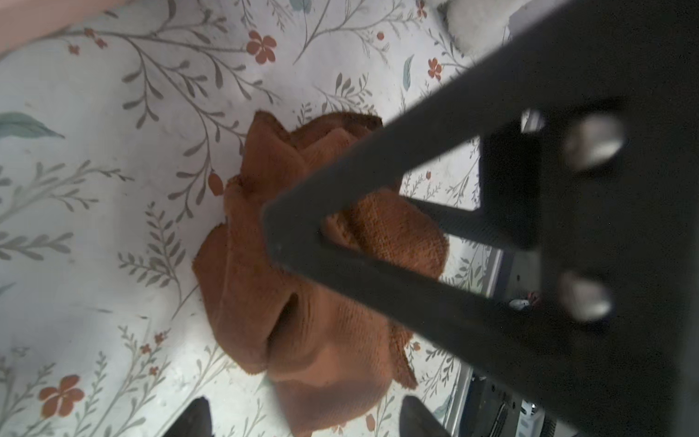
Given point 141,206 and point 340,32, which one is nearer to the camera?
point 141,206

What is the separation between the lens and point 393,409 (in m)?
0.211

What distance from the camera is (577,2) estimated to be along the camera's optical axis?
4.9 centimetres

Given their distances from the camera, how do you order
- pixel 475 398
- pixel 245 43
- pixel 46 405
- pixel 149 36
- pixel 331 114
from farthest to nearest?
1. pixel 475 398
2. pixel 331 114
3. pixel 245 43
4. pixel 149 36
5. pixel 46 405

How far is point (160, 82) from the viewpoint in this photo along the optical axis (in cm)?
13.2

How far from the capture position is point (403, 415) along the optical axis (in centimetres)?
8.7

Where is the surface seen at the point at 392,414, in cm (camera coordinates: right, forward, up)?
(2.8, 21.0, -12.6)

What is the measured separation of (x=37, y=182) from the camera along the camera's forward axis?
10.3cm

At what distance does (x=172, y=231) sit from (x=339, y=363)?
0.091 meters

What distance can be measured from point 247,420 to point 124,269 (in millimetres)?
92

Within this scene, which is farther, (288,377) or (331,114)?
(331,114)

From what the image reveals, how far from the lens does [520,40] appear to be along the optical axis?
0.053 metres

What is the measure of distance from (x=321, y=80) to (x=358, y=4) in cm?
6.5

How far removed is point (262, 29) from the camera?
171 mm

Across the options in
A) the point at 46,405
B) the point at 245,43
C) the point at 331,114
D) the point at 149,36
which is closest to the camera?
the point at 46,405

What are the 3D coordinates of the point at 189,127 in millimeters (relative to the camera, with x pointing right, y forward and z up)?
(-75, 140, 39)

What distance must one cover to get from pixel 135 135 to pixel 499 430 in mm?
324

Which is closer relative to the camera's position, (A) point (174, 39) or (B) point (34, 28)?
(B) point (34, 28)

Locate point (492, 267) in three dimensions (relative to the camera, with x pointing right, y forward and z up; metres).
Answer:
(0.132, 0.308, -0.045)

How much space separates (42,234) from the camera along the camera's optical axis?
4.06 inches

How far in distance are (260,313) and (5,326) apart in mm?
90

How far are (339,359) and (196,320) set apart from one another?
0.069m

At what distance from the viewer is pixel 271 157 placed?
0.132 metres
